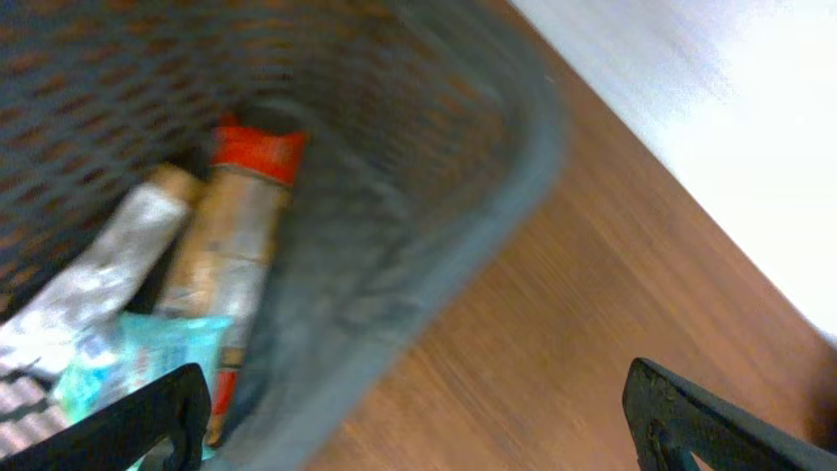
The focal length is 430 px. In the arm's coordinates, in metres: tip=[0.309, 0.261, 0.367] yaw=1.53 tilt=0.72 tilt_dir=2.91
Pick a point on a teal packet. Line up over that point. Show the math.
Teal packet: at (158, 344)
Where the gripper would land: (358, 353)
Gap right in the picture ≈ -0.164 m
Gap up in the picture ≈ 0.006 m
Picture right, in the arm's axes = (cos(yaw), sin(yaw)) = (cos(1.53), sin(1.53)) = (0.041, 0.999)
Picture up, in the arm's axes = (-sin(yaw), cos(yaw)) = (-0.999, 0.041)
Move = gap right × picture right + gap up × picture up = -0.164 × (0.041, 0.999) + 0.006 × (-0.999, 0.041) = (-0.013, -0.164) m
Target = tip + move = (0.309, 0.261) + (-0.013, -0.164) = (0.296, 0.097) m
Distance to move = √((-0.013)² + (-0.164)²) = 0.165 m
Lined up already (within 0.02 m)? 0.165 ≥ 0.02, so no
